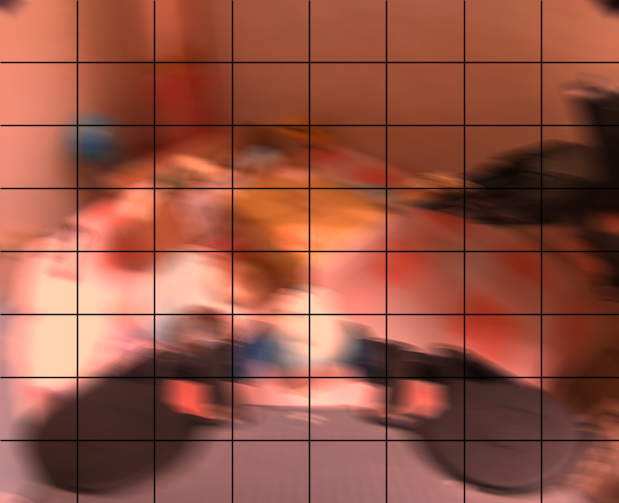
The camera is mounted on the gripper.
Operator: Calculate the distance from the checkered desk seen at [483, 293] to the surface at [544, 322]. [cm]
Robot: 7.5
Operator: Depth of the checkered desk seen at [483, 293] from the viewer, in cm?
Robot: 23.7
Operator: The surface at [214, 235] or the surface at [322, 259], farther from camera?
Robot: surface at [214, 235]
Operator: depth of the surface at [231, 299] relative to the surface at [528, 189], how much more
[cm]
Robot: 9.4
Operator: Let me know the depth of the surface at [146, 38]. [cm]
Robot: 55.5
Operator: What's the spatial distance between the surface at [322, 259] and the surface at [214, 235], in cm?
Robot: 15.6
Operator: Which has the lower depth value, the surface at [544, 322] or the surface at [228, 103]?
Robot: surface at [544, 322]
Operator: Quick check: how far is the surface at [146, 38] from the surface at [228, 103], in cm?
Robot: 35.8
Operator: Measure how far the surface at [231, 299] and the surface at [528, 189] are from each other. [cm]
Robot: 25.0
